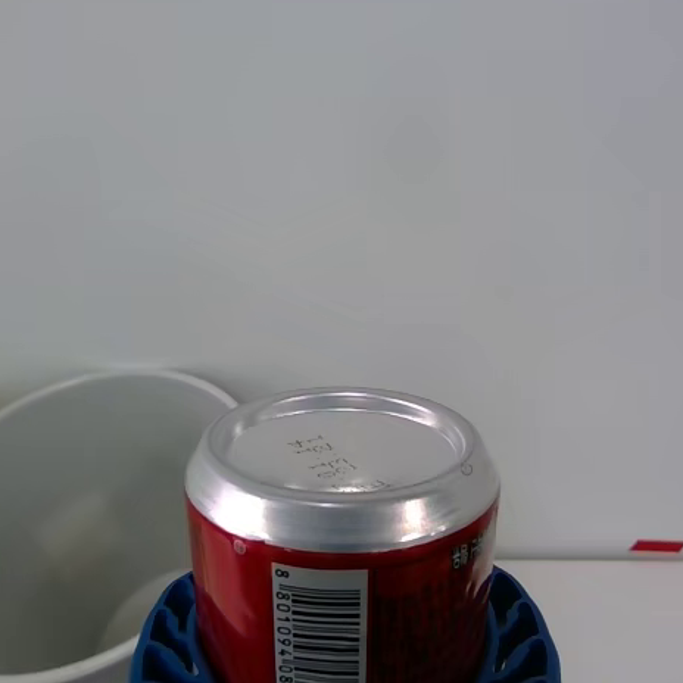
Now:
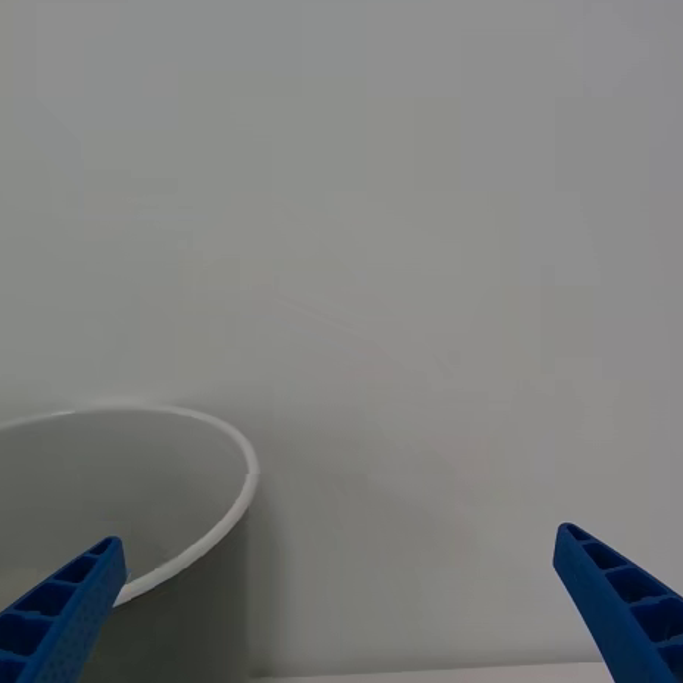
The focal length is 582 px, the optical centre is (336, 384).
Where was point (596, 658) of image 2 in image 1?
[586, 562]
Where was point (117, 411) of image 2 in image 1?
[139, 383]
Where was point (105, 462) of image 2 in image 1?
[135, 425]
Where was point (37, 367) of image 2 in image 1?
[59, 346]
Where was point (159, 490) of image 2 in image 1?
[187, 448]
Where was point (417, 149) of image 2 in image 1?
[433, 145]
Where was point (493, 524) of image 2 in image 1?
[499, 471]
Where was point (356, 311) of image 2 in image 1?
[366, 303]
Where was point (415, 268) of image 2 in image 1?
[429, 265]
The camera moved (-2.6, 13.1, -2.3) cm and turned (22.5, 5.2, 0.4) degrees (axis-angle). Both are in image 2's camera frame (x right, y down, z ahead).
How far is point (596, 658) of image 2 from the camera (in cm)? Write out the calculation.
Same point in image 1: (586, 562)
Lens distortion: small
With the camera's turn undone = (586, 562) rotated by (-22.5, -5.2, -0.4) degrees = (577, 847)
Parallax in y = 847 - 658 = 189 px
Pixels from centre = 847 - 384 = 463 px
Depth = (focal length * move down - pixels from centre * move ahead) / parallax = (582 * 13.1 - 463 * (-2.3)) / 189 = (7624.2 - (-1064.9)) / 189 = 8689.1 / 189 = 46.0 cm
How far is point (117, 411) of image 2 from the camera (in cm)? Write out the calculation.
Same point in image 1: (139, 383)
Lens distortion: small
With the camera's turn undone = (139, 383) rotated by (-22.5, -5.2, -0.4) degrees = (59, 631)
Parallax in y = 631 - 411 = 220 px
Pixels from centre = 631 - 384 = 247 px
Depth = (focal length * move down - pixels from centre * move ahead) / parallax = (582 * 13.1 - 247 * (-2.3)) / 220 = (7624.2 - (-568.1)) / 220 = 8192.3 / 220 = 37.2 cm
